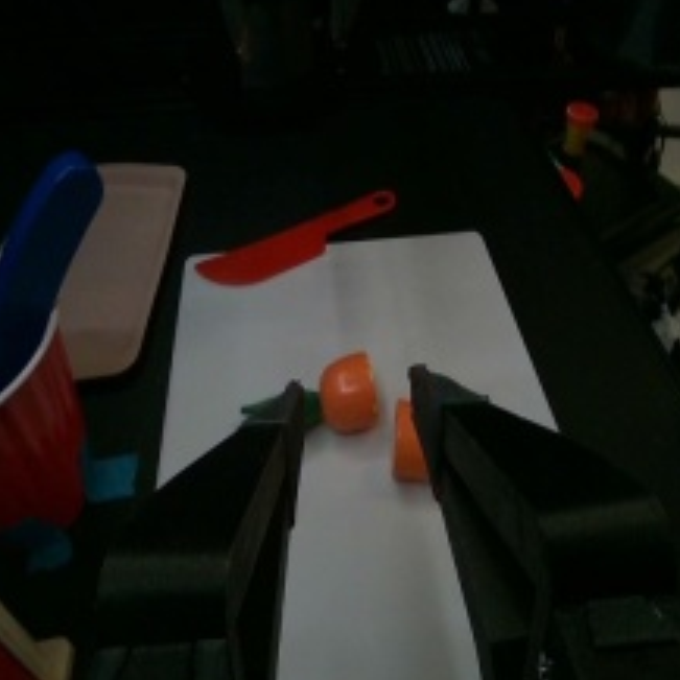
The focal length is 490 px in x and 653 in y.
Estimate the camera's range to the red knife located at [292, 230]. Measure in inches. That's 17.8 inches.
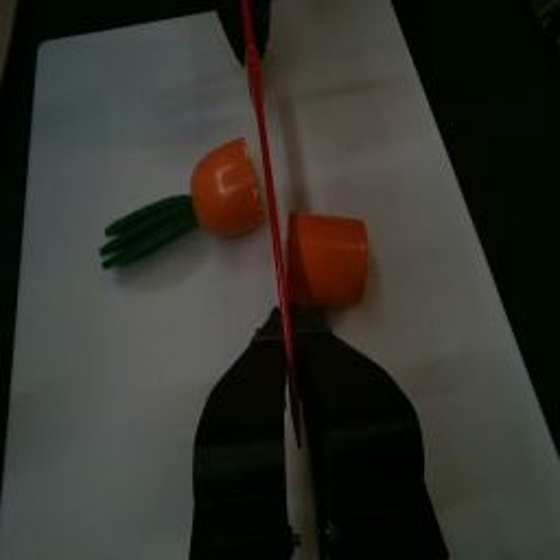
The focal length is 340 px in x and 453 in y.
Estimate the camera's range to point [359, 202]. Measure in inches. That's 7.9 inches.
